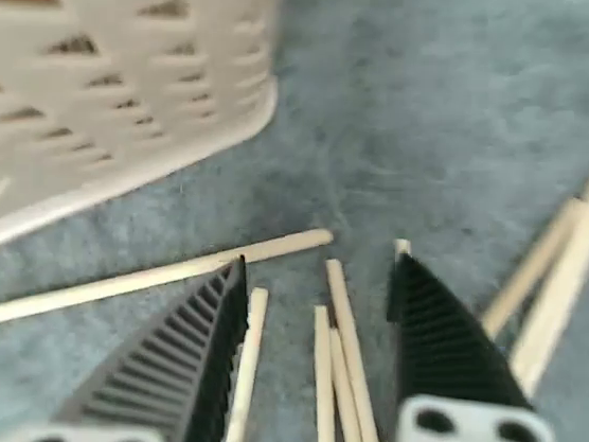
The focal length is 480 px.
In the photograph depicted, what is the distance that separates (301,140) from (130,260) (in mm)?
74

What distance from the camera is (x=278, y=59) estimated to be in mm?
176

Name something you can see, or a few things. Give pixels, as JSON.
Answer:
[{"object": "beige perforated plastic basket", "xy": [102, 84]}]

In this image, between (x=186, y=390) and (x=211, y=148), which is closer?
(x=186, y=390)

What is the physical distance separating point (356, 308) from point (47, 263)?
0.111 m

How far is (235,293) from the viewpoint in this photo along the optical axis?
0.120 m

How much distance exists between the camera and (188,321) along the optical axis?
4.09 inches

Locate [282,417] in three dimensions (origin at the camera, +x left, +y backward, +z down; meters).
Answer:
(0.004, -0.165, 0.067)

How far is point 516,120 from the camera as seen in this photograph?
0.566ft

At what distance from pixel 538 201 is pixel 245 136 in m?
0.108

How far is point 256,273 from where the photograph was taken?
6.66 inches

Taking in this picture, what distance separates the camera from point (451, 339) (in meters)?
0.098

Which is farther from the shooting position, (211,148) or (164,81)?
(211,148)

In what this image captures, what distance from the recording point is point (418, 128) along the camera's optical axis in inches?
6.81

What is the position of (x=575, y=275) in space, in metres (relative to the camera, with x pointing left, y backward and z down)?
(-0.099, -0.168, 0.019)

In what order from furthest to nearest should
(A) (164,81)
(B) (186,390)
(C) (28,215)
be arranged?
(C) (28,215)
(A) (164,81)
(B) (186,390)

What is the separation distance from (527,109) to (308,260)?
0.316 ft

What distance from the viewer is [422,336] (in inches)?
3.96
